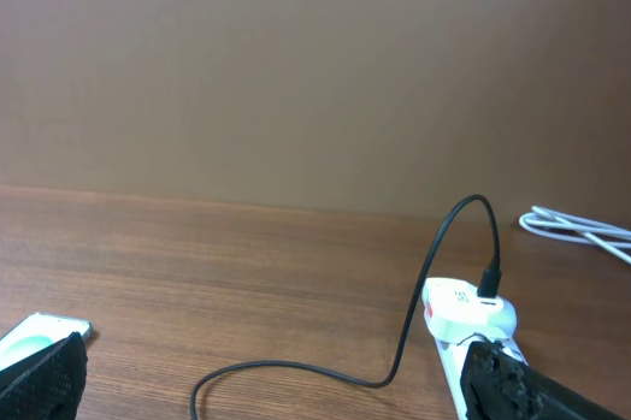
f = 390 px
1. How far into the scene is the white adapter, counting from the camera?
About 32.7 centimetres.
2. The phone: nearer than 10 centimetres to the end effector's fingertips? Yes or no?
No.
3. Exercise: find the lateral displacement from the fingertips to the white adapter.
Right: 15.8 centimetres.
